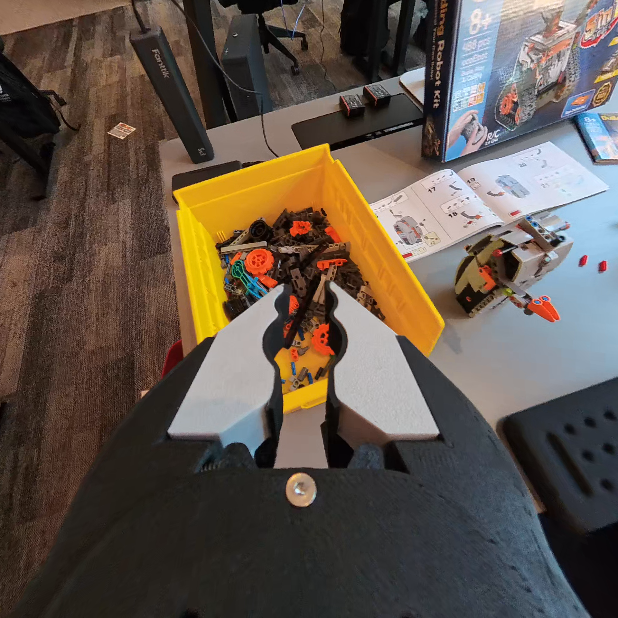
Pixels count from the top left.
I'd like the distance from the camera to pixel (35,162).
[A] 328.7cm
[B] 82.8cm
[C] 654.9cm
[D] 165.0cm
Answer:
D
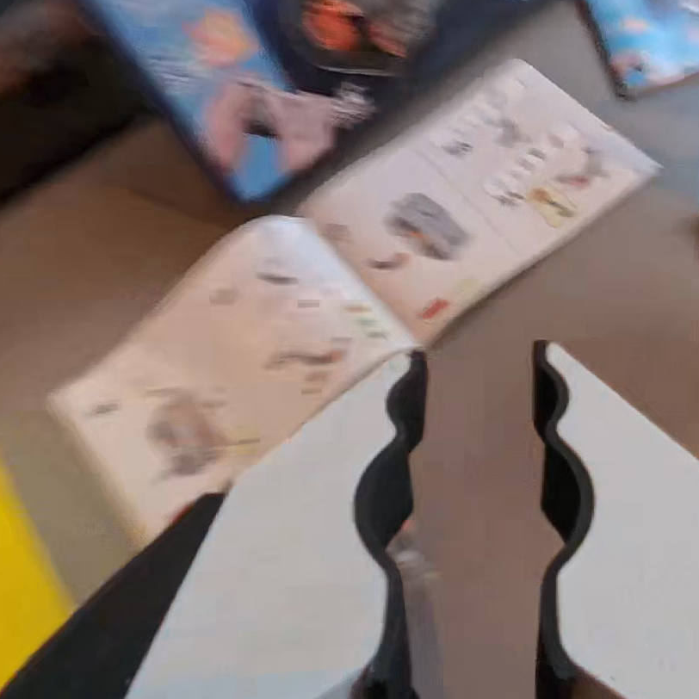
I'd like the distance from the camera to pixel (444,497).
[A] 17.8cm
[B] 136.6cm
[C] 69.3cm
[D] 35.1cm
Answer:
D
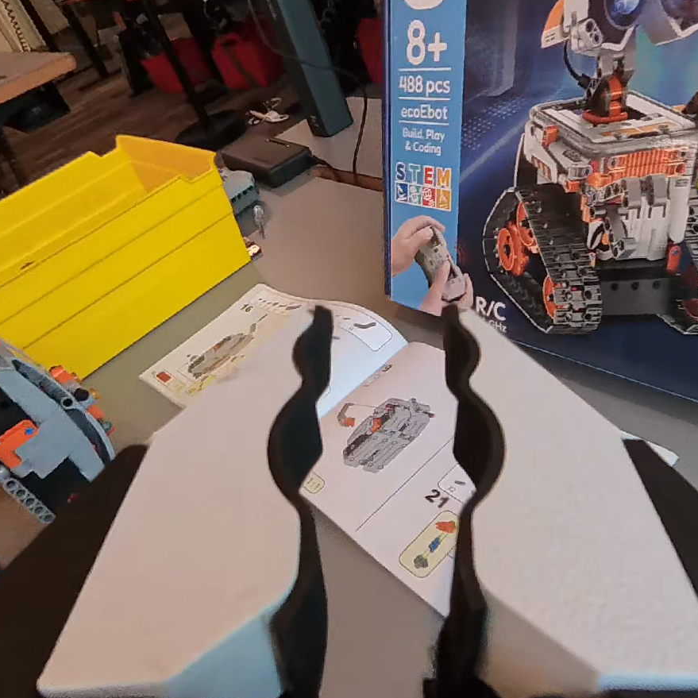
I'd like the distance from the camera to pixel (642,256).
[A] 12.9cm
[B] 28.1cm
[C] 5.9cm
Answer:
B
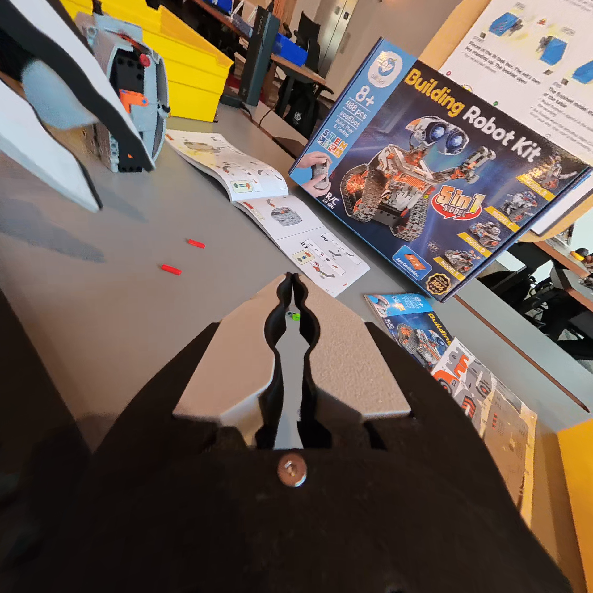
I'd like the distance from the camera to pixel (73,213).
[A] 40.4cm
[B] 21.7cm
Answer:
B
